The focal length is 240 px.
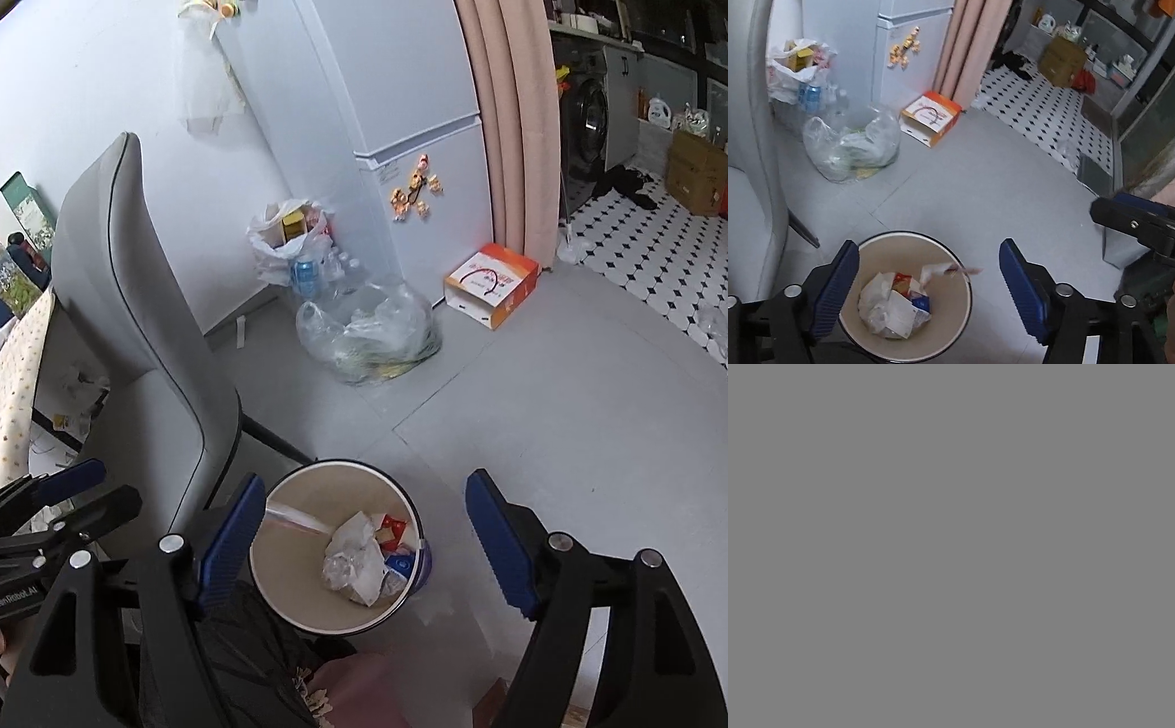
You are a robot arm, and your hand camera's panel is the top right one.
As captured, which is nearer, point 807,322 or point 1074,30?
point 807,322

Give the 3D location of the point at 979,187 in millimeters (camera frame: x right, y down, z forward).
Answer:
(125, 25, 1083)

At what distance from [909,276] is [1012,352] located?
52.2 cm

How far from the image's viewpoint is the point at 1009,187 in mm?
1139

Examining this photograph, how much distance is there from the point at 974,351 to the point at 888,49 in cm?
107.6

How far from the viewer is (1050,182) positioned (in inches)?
49.03

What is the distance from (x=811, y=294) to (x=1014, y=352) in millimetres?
908

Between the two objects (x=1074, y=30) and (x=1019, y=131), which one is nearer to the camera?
(x=1019, y=131)

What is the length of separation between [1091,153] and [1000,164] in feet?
2.890

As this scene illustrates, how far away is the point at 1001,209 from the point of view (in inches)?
41.43

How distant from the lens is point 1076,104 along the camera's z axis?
2002mm

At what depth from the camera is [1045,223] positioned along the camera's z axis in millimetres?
1077

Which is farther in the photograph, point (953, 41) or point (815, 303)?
point (953, 41)

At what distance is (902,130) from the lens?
1.147m

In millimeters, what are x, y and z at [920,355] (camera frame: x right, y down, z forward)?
(-44, 293, 329)

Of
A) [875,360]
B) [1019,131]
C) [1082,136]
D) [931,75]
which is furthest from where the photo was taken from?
[1082,136]

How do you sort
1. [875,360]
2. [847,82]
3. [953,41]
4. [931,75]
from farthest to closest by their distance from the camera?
[931,75] → [953,41] → [847,82] → [875,360]

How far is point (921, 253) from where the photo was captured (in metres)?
0.469

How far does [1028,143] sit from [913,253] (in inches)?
43.97

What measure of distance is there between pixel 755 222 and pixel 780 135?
817 mm

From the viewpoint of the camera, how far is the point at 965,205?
1.010 metres

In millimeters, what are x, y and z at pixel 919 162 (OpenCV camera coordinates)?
(-140, -87, 1069)

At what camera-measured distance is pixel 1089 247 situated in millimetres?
1065
